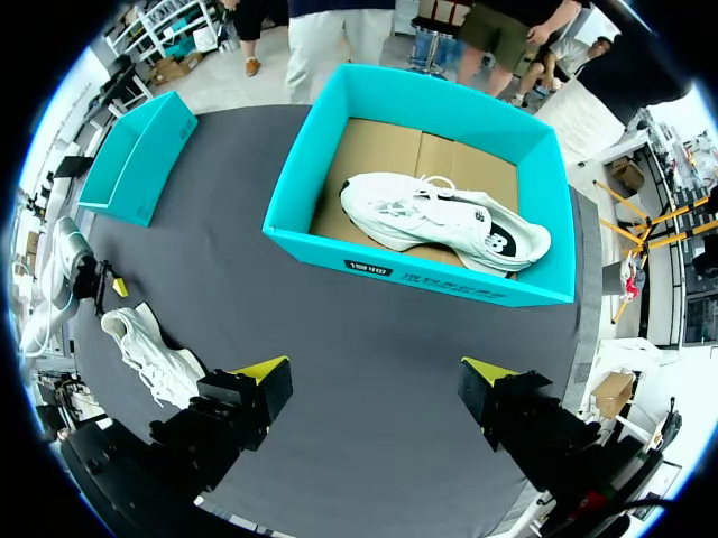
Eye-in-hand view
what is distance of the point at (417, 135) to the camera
about 381mm
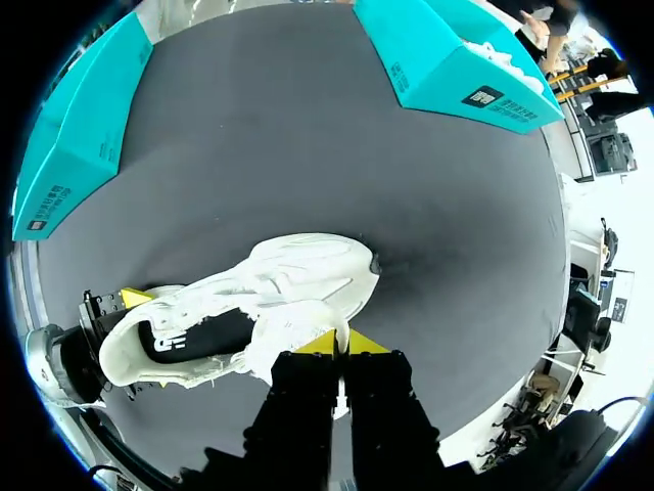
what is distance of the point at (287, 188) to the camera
about 214mm
